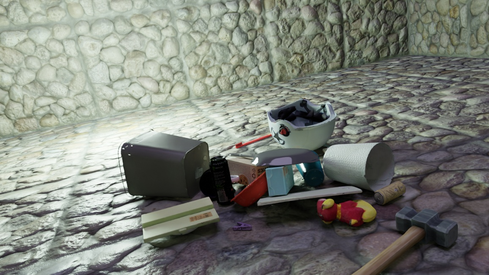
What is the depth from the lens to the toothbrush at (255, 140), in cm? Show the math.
Edges: (234, 146), (271, 134)
Real size across the view ~ 16.4 cm
Size in the image = sqrt((271 - 234)**2 + (146 - 134)**2) = 39 px
Focal length ~ 390 px
Distance from the camera = focal length * real size / size in the image = 390 * 16.4 / 39 = 164.0 cm
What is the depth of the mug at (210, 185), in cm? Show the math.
Edges: (206, 196), (235, 175)
Real size across the view ~ 11.0 cm
Size in the image = sqrt((235 - 206)**2 + (196 - 175)**2) = 36 px
Distance from the camera = focal length * real size / size in the image = 390 * 11.0 / 36 = 119.2 cm
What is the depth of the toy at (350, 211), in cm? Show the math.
Edges: (317, 211), (376, 213)
Real size across the view ~ 13.9 cm
Size in the image = sqrt((376 - 317)**2 + (213 - 211)**2) = 59 px
Distance from the camera = focal length * real size / size in the image = 390 * 13.9 / 59 = 91.9 cm
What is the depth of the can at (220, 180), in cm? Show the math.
Edges: (217, 155), (228, 205)
Real size across the view ~ 14.2 cm
Size in the image = sqrt((228 - 217)**2 + (205 - 155)**2) = 51 px
Distance from the camera = focal length * real size / size in the image = 390 * 14.2 / 51 = 108.6 cm
